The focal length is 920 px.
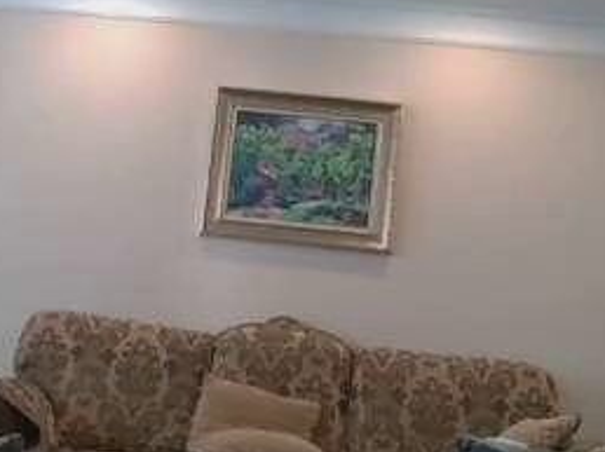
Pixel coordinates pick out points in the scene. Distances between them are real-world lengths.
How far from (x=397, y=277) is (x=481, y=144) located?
2.276ft

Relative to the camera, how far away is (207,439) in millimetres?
2987

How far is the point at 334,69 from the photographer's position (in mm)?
4097

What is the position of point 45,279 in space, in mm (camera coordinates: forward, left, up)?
(3827, 1096, -231)

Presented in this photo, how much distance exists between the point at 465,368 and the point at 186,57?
1.790 metres

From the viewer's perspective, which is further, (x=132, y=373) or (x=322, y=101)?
(x=322, y=101)

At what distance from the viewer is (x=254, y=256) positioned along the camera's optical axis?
3.908 m

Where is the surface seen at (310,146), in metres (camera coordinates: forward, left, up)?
(4.007, -0.027, 0.342)

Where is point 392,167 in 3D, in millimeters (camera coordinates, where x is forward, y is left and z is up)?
(4006, -376, 249)

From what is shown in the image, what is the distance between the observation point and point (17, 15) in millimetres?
4063

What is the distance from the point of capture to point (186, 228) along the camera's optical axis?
12.834 ft

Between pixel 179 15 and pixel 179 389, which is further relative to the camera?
pixel 179 15

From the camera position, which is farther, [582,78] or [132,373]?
[582,78]

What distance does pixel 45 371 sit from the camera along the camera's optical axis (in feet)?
11.262

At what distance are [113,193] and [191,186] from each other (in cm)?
33.6

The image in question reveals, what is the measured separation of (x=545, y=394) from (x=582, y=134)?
120.1 cm

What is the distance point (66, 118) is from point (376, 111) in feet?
4.437

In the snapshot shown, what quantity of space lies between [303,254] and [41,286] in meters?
1.125

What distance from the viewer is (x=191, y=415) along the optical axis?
342.1 centimetres

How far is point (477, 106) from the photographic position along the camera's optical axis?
13.453 feet

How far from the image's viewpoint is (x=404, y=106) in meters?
4.081
